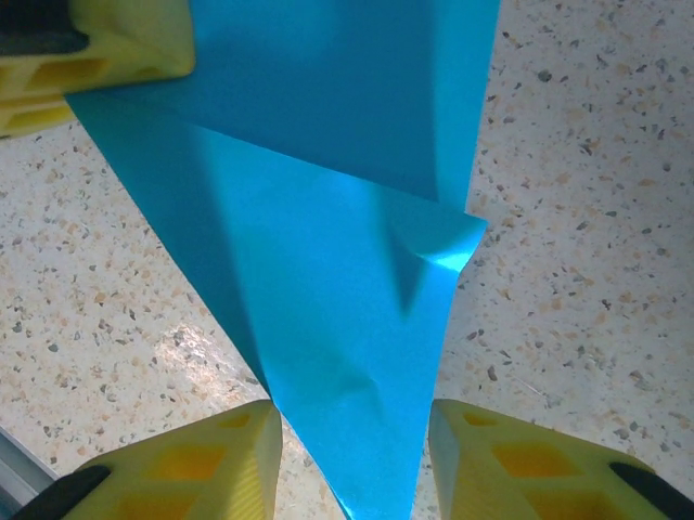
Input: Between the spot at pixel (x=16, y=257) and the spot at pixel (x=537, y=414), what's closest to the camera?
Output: The spot at pixel (x=537, y=414)
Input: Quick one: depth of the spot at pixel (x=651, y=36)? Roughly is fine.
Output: ~0.12m
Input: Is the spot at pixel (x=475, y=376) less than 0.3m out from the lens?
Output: Yes
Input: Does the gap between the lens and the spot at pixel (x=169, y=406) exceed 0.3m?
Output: No
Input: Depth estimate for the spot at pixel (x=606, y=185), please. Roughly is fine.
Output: ~0.12m
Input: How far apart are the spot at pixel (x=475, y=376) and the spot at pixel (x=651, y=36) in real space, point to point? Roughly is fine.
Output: ~0.11m
